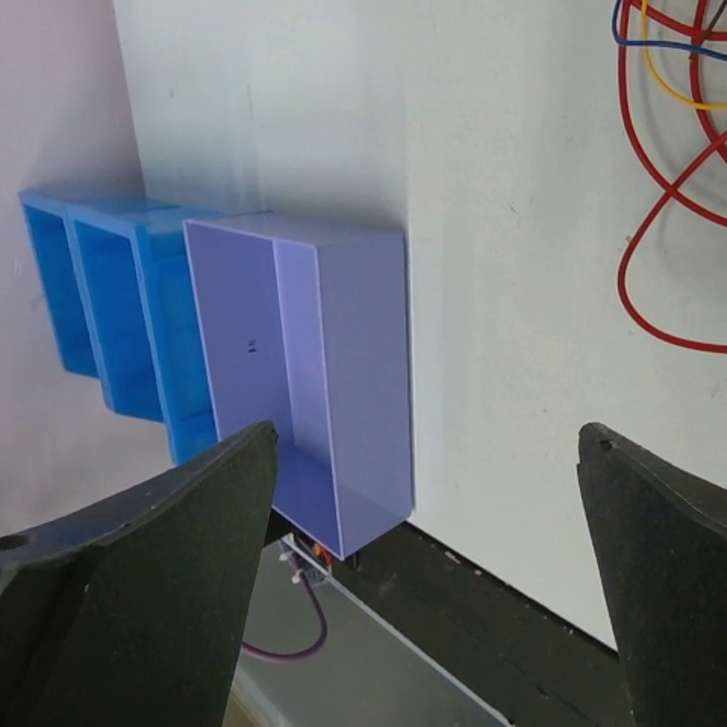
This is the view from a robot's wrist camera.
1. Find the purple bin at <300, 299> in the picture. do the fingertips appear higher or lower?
lower
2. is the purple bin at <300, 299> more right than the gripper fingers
no
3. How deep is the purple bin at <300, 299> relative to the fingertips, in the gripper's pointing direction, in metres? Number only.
0.272
